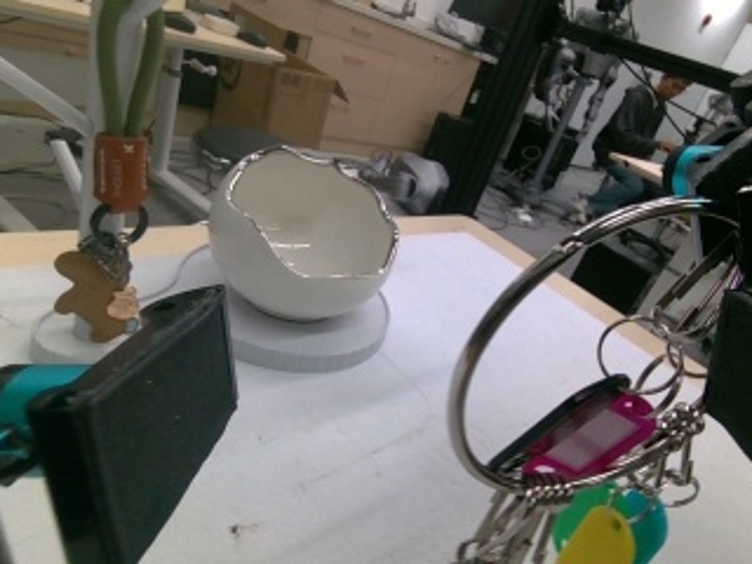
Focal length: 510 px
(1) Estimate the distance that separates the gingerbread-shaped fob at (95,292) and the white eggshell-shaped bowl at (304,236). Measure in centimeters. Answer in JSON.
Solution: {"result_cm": 17.9}
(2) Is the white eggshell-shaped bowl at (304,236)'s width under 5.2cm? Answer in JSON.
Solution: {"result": false}
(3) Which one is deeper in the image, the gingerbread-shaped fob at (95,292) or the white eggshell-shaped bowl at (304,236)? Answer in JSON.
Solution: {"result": "white eggshell-shaped bowl"}
